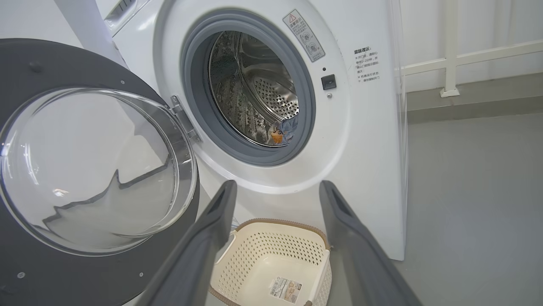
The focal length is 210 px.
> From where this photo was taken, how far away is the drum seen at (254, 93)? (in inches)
approximately 29 in
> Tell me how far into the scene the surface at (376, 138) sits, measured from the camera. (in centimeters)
approximately 32 cm
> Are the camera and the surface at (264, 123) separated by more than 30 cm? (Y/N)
Y
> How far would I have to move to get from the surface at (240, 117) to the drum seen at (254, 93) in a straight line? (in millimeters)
approximately 102 mm
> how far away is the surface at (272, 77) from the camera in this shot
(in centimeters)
approximately 66 cm
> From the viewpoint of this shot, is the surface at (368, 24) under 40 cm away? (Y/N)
Y
